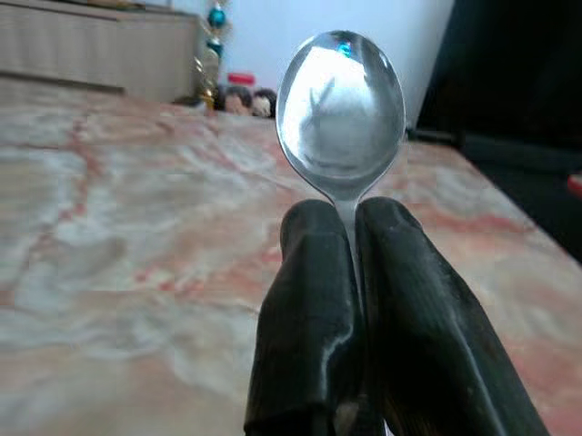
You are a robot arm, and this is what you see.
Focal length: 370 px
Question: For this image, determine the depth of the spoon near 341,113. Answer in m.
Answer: 0.119 meters

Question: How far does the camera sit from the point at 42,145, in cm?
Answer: 51.2 centimeters

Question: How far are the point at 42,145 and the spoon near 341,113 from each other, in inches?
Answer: 21.3 inches

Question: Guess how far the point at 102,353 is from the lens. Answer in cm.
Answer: 23.2 centimeters

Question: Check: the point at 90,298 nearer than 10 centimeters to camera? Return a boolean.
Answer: false

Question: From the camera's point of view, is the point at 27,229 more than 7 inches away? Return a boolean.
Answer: true

